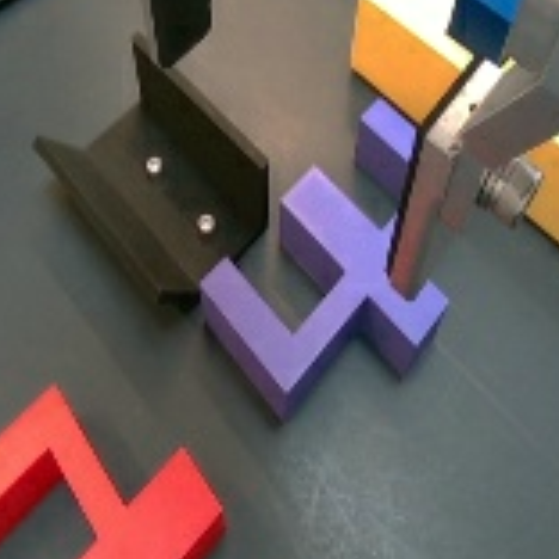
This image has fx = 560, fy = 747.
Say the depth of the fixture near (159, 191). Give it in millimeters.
It's about 359 mm away.
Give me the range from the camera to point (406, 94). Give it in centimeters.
39.0 cm or so.
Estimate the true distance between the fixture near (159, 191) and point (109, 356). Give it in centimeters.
Around 8.8 cm.
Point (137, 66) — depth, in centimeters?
The depth is 36.7 cm.
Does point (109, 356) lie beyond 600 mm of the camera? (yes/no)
no
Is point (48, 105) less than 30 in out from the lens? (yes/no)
yes
